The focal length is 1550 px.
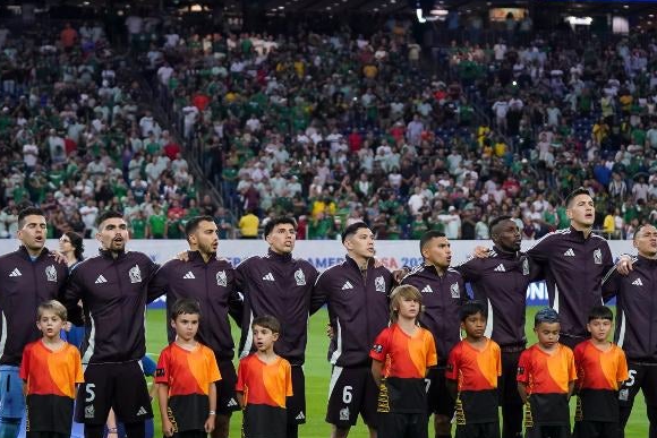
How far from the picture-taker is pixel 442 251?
13.5 metres

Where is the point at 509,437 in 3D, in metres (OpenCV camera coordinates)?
(1.63, 1.97, 13.88)

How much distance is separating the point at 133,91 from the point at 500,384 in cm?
3549

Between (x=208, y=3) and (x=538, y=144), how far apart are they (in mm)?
14212

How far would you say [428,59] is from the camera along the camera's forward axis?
2119 inches

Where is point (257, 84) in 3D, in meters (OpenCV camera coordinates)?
(-2.20, -4.20, 48.38)

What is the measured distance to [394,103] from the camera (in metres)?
48.8

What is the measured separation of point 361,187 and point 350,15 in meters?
15.6

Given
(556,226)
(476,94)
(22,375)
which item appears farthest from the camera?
(476,94)

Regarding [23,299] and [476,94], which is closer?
[23,299]

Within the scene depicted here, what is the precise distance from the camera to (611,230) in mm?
41689

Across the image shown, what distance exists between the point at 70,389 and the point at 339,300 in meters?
2.48

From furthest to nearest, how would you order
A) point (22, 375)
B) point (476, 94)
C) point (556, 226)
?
point (476, 94)
point (556, 226)
point (22, 375)

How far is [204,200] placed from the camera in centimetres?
4093

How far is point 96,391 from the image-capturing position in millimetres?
12774

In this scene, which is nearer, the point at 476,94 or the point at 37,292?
the point at 37,292

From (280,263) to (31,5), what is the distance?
41316 millimetres

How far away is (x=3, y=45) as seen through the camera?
48.6 metres

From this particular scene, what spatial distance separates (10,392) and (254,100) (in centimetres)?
3433

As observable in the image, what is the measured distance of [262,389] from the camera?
41.6 feet

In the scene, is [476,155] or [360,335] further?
[476,155]

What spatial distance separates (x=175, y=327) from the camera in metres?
12.9

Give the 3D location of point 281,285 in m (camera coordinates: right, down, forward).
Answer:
(-0.41, 0.58, 13.40)
